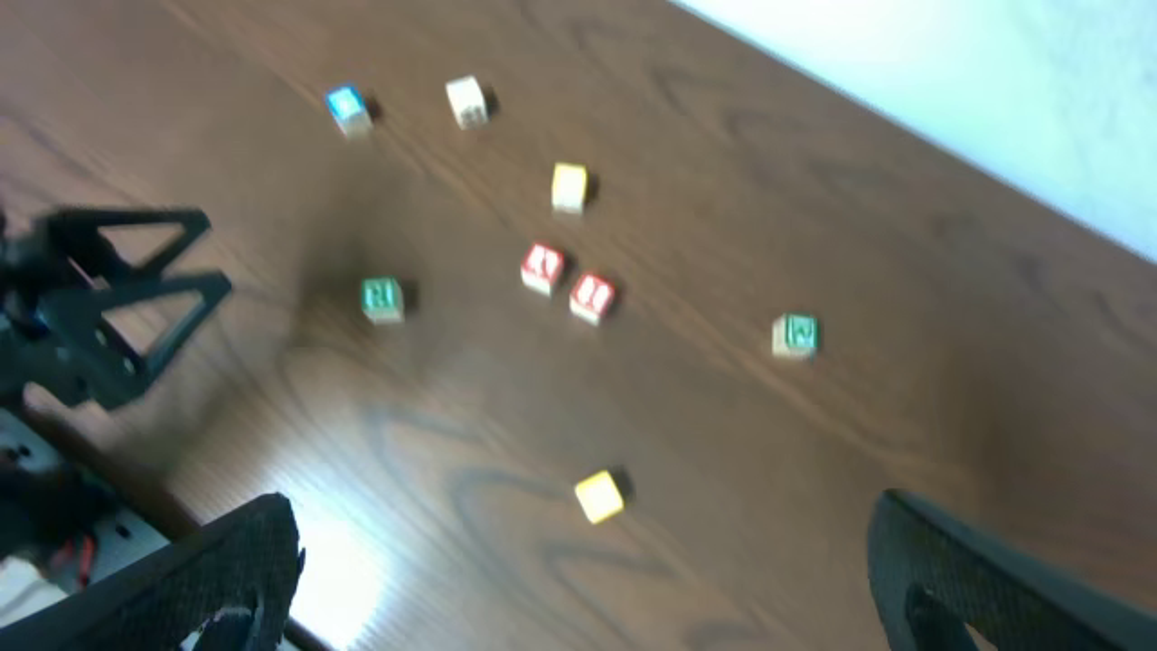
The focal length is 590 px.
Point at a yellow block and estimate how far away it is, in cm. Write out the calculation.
Position in the image: (601, 498)
Endpoints: (589, 477), (609, 516)
Span in pixels = √((609 - 589)² + (516 - 477)²) = 44 px
Actual span ≈ 3.4 cm
Distance = focal length × actual span / span in pixels = 590 × 3.4 / 44 = 45.6 cm
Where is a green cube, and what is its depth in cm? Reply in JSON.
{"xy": [798, 326], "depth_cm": 52.7}
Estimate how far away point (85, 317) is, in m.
0.287
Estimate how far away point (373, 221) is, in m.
0.577
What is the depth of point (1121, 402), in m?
0.546
